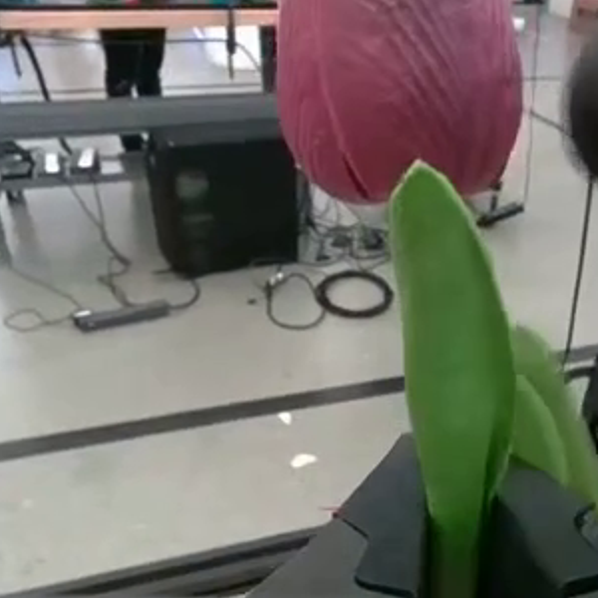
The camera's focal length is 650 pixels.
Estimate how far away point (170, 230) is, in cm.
227.6
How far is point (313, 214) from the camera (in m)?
2.814
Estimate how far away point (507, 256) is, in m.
2.624
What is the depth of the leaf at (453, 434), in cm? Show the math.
Real size ≈ 1.2 cm
Edge pixels: (414, 438), (510, 429)
Size in pixels = √((510 − 414)² + (438 − 429)²) = 96 px
Distance from the camera = focal length × real size / size in pixels = 650 × 1.2 / 96 = 8.1 cm
